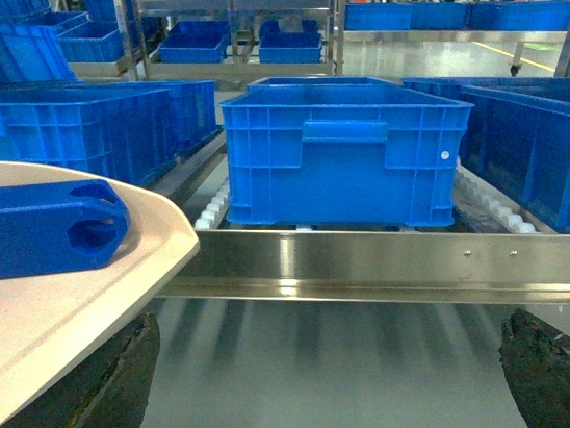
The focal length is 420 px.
the tray located at (42,309) L/R of the fingertips:
left
sensor-to-tray located at (42,309) distance (cm):
24.0
